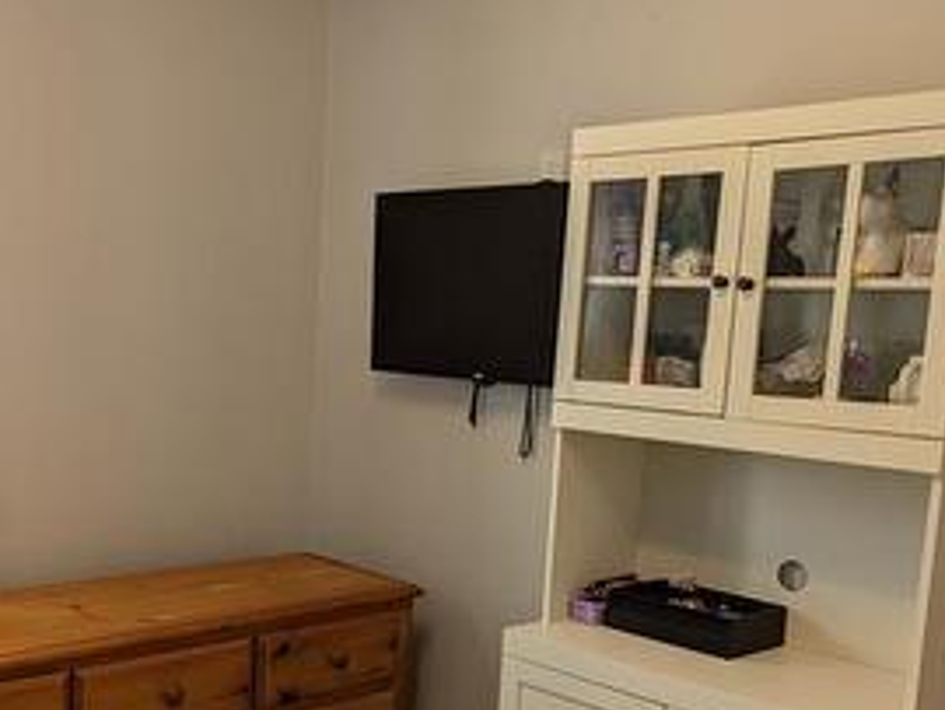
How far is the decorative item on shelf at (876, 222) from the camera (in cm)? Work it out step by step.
Opposite edges: (887, 166), (876, 279)
Actual span ≈ 19.3 cm
Span in the image = sqrt((887 - 876)^2 + (279 - 166)^2) = 114 px
Focal length ≈ 1180 px
Depth = focal length * actual span / span in the image = 1180 * 19.3 / 114 = 199.8 cm
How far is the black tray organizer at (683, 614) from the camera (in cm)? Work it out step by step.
Opposite edges: (605, 597), (785, 638)
Actual span ≈ 37.3 cm
Span in the image = sqrt((785 - 605)^2 + (638 - 597)^2) = 185 px
Depth = focal length * actual span / span in the image = 1180 * 37.3 / 185 = 237.9 cm
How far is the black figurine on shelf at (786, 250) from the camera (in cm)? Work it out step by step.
Opposite edges: (788, 223), (788, 277)
Actual span ≈ 9.8 cm
Span in the image = 277 - 223 = 54 px
Depth = focal length * actual span / span in the image = 1180 * 9.8 / 54 = 214.1 cm
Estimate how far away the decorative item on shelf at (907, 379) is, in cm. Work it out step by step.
Opposite edges: (912, 354), (904, 406)
Actual span ≈ 8.8 cm
Span in the image = sqrt((912 - 904)^2 + (406 - 354)^2) = 53 px
Depth = focal length * actual span / span in the image = 1180 * 8.8 / 53 = 195.9 cm
